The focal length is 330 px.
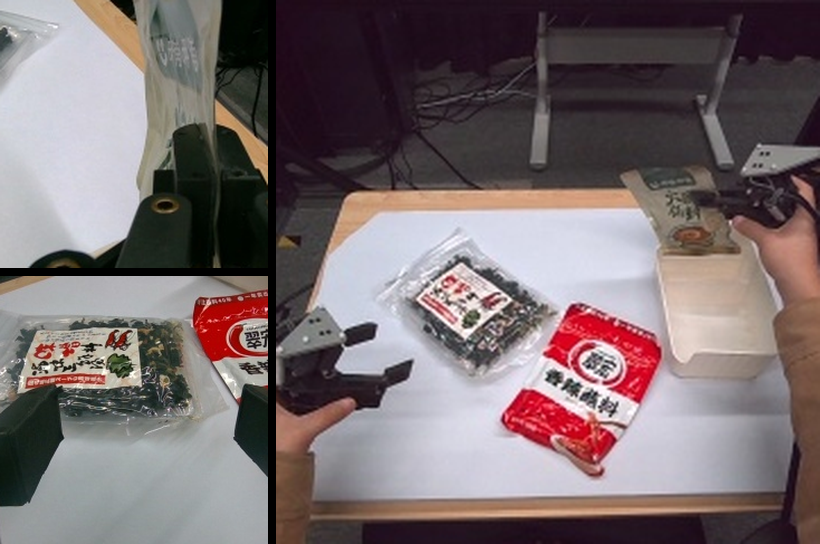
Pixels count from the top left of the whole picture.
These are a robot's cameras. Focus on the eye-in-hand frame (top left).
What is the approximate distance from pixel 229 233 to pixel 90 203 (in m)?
0.214

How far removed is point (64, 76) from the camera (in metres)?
0.393

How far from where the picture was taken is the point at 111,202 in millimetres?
285

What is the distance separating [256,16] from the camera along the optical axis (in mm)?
1408

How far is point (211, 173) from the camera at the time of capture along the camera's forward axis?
0.080m

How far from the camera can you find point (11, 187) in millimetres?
287

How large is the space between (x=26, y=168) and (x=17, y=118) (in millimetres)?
63

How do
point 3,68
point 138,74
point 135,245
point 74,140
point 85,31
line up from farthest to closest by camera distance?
point 85,31 > point 138,74 > point 3,68 > point 74,140 > point 135,245

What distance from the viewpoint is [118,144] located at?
0.330 m

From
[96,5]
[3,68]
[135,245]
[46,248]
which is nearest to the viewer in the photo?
[135,245]

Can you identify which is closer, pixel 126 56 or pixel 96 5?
pixel 126 56

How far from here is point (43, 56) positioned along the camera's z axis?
0.415 meters

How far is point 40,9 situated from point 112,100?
0.216 metres

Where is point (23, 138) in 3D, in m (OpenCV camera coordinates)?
(-0.102, 0.004, 0.324)

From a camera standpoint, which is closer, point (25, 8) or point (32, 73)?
point (32, 73)

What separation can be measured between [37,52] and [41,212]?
225mm

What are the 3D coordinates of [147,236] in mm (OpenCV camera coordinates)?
(3, 19, 62)

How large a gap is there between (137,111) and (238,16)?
129.6cm

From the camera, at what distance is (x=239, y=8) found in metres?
1.432

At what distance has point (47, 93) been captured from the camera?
1.215ft

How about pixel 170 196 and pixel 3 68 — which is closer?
pixel 170 196

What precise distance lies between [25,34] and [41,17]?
68 mm

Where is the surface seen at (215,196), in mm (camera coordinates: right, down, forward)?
(20, 15, 78)
